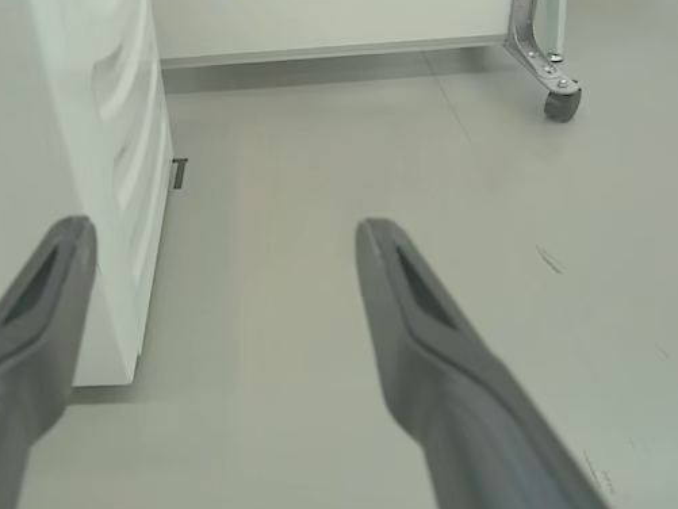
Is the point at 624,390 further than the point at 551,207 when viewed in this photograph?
No

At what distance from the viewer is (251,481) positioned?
54.2 centimetres

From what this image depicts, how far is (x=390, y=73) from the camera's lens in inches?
45.12

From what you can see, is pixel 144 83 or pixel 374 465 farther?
pixel 144 83

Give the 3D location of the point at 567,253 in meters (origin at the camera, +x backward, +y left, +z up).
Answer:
(-0.777, -0.238, 0.002)

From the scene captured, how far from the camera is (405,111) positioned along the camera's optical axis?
1043 mm

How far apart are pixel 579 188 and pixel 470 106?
0.248m

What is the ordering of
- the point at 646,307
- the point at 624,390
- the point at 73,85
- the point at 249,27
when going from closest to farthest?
the point at 73,85 → the point at 624,390 → the point at 646,307 → the point at 249,27

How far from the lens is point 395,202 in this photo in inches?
33.47

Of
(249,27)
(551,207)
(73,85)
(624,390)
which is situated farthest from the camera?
(249,27)

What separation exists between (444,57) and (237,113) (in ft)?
1.275

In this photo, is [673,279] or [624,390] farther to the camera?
[673,279]

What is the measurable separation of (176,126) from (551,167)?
0.530 metres

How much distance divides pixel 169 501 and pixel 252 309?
227 millimetres

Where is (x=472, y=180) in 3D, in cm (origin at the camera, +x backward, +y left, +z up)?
(-88.9, -16.3, 9.5)

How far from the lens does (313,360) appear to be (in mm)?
645

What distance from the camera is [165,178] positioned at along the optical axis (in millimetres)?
829

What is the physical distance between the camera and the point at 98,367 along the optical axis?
0.554 metres

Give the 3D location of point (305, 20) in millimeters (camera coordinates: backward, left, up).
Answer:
(-1032, 55, 365)

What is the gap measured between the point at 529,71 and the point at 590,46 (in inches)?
6.05

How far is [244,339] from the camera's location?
661 mm

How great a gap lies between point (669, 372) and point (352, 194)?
389mm

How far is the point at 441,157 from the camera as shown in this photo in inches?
36.71
